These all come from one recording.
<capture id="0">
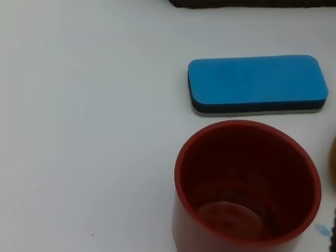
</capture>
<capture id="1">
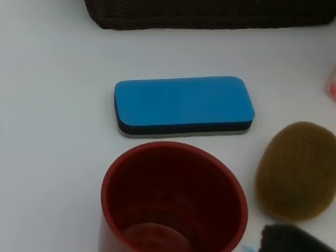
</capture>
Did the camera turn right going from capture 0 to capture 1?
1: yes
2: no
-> 1
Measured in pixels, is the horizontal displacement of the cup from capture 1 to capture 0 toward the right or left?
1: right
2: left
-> 1
